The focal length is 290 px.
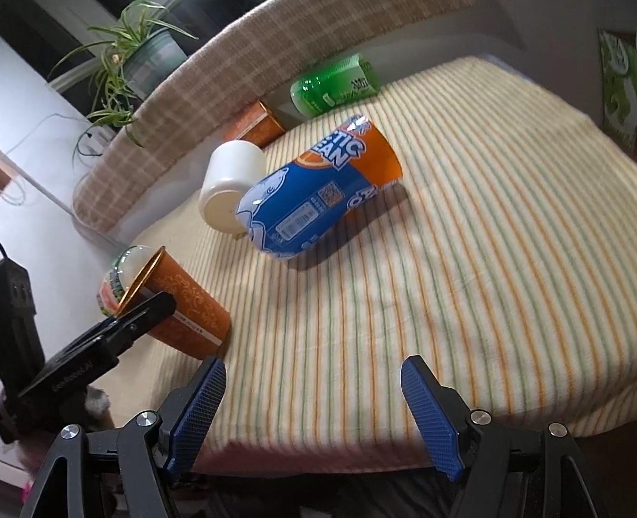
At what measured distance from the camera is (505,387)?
0.368ft

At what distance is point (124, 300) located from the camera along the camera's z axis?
7.55 inches

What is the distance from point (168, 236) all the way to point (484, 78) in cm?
52.4

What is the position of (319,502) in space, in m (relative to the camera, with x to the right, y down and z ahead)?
(0.003, 0.314, 0.280)

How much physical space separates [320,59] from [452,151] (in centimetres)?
27.4

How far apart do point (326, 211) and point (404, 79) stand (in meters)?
0.279

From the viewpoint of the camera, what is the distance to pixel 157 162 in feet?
1.567

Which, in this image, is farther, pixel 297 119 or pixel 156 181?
pixel 156 181

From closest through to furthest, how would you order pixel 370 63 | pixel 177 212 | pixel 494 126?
1. pixel 494 126
2. pixel 370 63
3. pixel 177 212

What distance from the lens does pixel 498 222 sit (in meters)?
0.163

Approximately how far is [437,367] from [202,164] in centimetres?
51.8

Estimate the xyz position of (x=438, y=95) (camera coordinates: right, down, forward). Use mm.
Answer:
(138, -193, 278)

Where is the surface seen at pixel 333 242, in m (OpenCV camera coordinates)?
(0.012, -0.013, 0.232)

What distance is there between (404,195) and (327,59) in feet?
0.955

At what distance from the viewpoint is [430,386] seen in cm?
8.6

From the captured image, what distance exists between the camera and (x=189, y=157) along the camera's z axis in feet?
1.591

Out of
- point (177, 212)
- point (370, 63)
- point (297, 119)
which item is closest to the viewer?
point (370, 63)

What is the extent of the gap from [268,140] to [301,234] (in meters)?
0.266

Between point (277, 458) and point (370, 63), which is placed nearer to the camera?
point (277, 458)

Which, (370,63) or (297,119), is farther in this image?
(297,119)

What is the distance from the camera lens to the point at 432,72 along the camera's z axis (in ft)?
1.030

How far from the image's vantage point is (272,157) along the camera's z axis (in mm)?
387

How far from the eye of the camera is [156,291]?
18.1 cm
